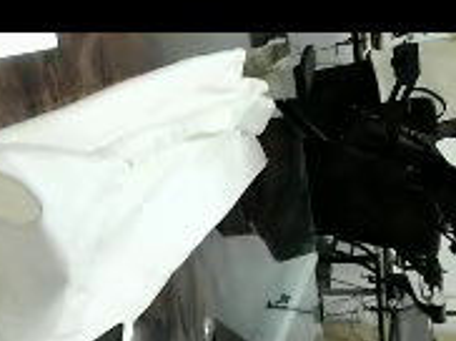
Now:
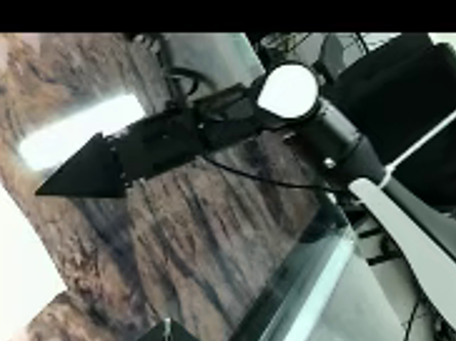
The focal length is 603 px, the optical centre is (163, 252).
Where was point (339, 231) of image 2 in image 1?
[309, 249]
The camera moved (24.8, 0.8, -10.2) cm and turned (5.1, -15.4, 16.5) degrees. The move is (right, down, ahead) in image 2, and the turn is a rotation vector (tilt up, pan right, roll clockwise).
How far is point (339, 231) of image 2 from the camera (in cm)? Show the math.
Match in image 1: (309, 249)
Lens distortion: small
Without the rotation = (309, 249) rotated by (-5.1, 15.4, -16.5) degrees = (495, 234)
Disparity in x = 495 − 339 = 156 px
Pixels from centre = 495 − 163 = 332 px
Depth = (focal length × move right − pixels from centre × move ahead) ÷ disparity = (603 × 24.8 − 332 × (-10.2)) ÷ 156 = (14954.4 − (-3386.4)) ÷ 156 = 18340.8 ÷ 156 = 117.6 cm
